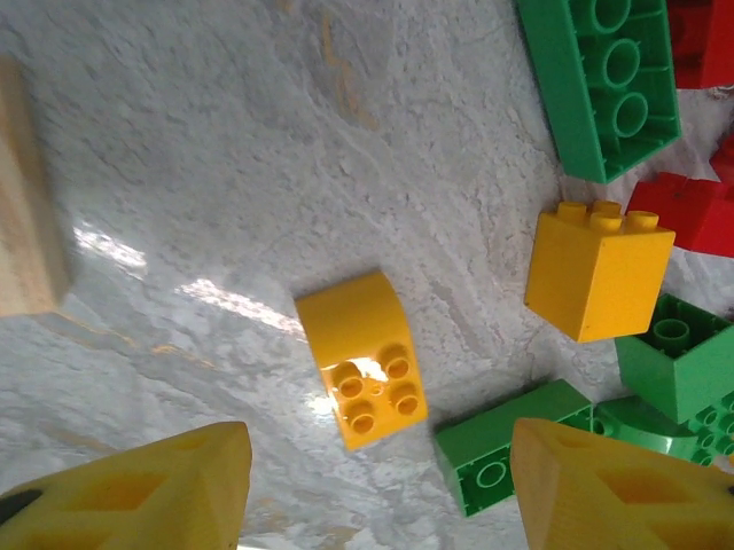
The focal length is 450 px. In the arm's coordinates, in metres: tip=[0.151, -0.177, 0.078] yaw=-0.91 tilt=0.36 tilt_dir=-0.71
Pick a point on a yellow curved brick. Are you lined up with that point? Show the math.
Yellow curved brick: at (365, 358)
Spot straight below the gripper: (319, 330)
Offset right in the picture ≈ 0.013 m
Offset up in the picture ≈ -0.009 m
Picture right, in the arm's axes = (cos(yaw), sin(yaw)) = (cos(-0.91), sin(-0.91)) = (0.614, -0.790)
Picture up, in the arm's axes = (-sin(yaw), cos(yaw)) = (0.790, 0.614)
Move = offset right × picture right + offset up × picture up = 0.013 × (0.614, -0.790) + (-0.009) × (0.790, 0.614) = (0.001, -0.016) m
Target = tip + move = (0.151, -0.177) + (0.001, -0.016) = (0.152, -0.193) m
Distance to move = √(0.001² + (-0.016)²) = 0.016 m
Lined up (within 0.02 m)? 0.016 < 0.02, so yes
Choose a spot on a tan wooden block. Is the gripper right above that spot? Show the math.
Tan wooden block: at (23, 206)
Spot straight below the gripper: (319, 330)
Offset right in the picture ≈ -0.070 m
Offset up in the picture ≈ 0.043 m
Picture right, in the arm's axes = (cos(yaw), sin(yaw)) = (cos(-0.91), sin(-0.91)) = (0.614, -0.790)
Picture up, in the arm's axes = (-sin(yaw), cos(yaw)) = (0.790, 0.614)
Move = offset right × picture right + offset up × picture up = -0.070 × (0.614, -0.790) + 0.043 × (0.790, 0.614) = (-0.009, 0.082) m
Target = tip + move = (0.151, -0.177) + (-0.009, 0.082) = (0.142, -0.095) m
Distance to move = √((-0.009)² + 0.082²) = 0.082 m
Lined up (within 0.02 m)? 0.082 ≥ 0.02, so no
